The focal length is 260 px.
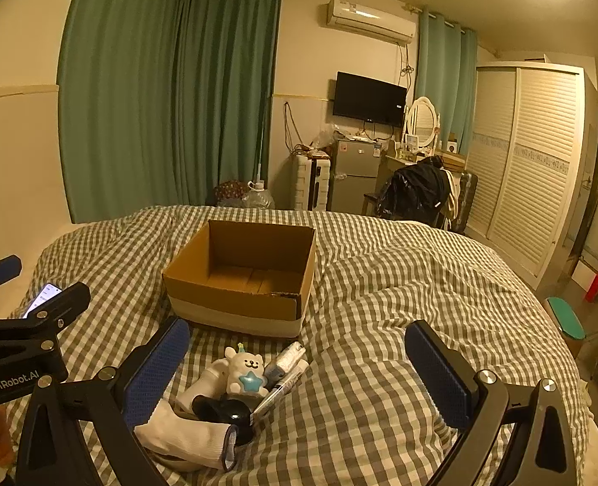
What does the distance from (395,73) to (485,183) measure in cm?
150.3

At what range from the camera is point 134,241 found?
1.510ft

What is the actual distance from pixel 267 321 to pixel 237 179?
233.3 centimetres

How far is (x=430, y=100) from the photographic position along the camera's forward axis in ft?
7.099

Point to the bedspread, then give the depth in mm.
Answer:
[383, 299], 412 mm

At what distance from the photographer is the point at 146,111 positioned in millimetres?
1418

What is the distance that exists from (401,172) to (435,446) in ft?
5.088

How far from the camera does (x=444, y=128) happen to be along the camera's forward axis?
229.5 centimetres

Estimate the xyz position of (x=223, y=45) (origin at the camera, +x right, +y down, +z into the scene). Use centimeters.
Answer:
(-68.8, -182.0, 180.9)

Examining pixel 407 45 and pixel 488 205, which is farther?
pixel 488 205

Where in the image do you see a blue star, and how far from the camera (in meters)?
(250,385), 0.272 meters

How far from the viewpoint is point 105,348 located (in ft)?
0.876

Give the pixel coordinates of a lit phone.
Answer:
(44, 296)

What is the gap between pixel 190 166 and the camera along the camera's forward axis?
225.3 centimetres

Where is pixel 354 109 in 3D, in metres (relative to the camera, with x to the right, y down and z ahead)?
(0.518, -1.243, 2.158)

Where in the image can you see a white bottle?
(204,385)

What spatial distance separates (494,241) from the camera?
6.999 ft

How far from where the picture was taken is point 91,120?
0.819 metres

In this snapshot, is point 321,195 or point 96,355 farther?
point 321,195

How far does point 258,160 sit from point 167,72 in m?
1.243

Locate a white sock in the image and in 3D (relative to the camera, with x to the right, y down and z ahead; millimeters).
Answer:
(191,438), at (-102, 186, 180)
